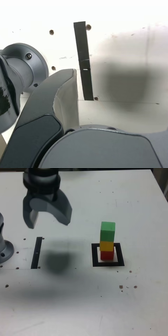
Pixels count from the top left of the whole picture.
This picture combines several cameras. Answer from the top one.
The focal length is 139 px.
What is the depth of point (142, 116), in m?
0.27
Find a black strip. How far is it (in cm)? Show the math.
Pixel: (84, 62)
Endpoints: (79, 22), (89, 100)
Size in the image = sqrt((89 - 79)^2 + (100 - 22)^2) = 79 px
Actual size: about 14.9 cm
Depth = focal length * actual size / size in the image = 139 * 14.9 / 79 = 26.2 cm
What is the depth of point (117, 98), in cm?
26.5
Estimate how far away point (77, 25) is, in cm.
22.0
